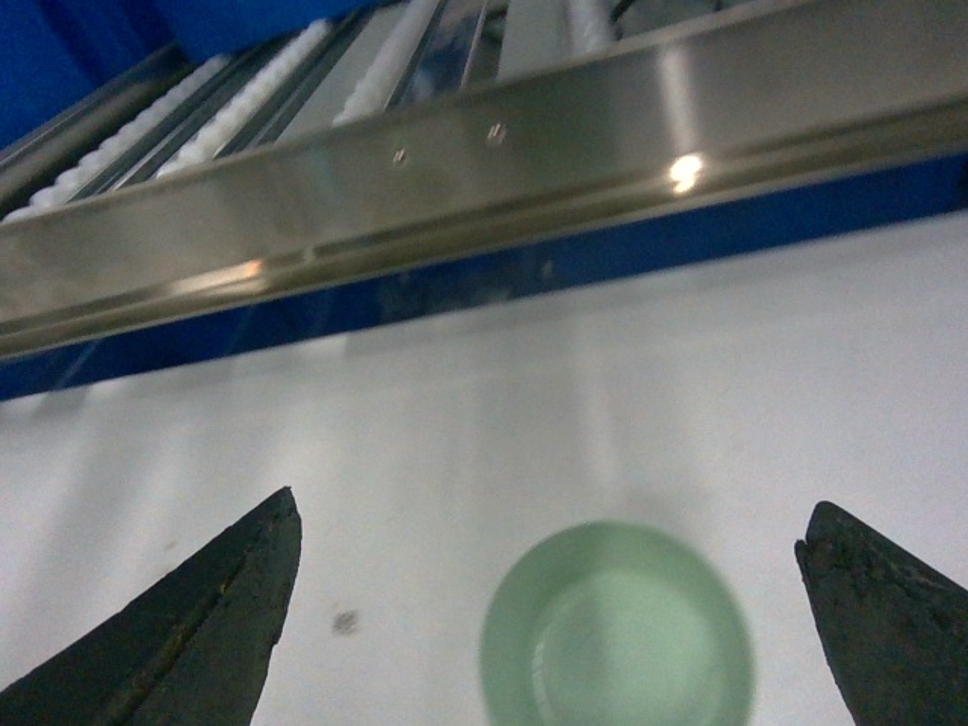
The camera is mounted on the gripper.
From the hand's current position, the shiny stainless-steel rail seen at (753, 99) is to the right.
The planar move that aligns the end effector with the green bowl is 2 in right and 8 in down.
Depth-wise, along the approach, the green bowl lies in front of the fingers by 5 in.
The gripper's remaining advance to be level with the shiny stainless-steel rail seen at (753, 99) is 11 in.
